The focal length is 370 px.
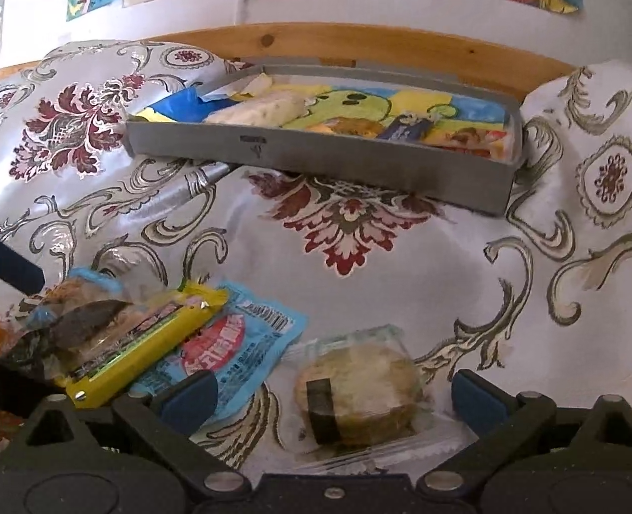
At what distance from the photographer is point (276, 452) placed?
0.128 meters

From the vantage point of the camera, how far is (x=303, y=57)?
471mm

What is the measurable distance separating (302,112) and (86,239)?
248mm

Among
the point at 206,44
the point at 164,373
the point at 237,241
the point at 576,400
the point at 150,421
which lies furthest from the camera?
the point at 206,44

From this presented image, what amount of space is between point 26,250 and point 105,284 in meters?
0.117

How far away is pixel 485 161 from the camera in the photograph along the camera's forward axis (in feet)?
0.653

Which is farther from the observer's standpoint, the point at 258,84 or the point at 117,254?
the point at 258,84

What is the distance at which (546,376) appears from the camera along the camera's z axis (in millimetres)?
134

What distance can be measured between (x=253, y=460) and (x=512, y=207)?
199 mm

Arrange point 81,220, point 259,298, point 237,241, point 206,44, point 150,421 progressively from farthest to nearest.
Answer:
1. point 206,44
2. point 81,220
3. point 237,241
4. point 259,298
5. point 150,421

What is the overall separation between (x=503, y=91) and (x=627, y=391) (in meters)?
0.408

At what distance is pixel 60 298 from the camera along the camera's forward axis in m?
0.187

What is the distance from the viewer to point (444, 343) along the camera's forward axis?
6.56 inches

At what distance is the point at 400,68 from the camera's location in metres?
0.435

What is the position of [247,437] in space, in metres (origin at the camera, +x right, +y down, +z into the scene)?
(-0.028, 0.071, 0.135)

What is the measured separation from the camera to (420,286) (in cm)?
18.3

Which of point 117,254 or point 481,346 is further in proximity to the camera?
point 117,254

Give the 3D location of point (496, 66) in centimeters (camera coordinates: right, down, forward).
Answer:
(21.8, -24.0, 38.4)

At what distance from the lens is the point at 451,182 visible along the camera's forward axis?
0.708 feet

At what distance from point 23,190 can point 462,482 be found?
15.95 inches

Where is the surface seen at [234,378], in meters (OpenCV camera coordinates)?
(-0.039, 0.056, 0.166)

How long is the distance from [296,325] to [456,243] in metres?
0.095

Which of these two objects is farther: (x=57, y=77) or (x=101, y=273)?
(x=57, y=77)
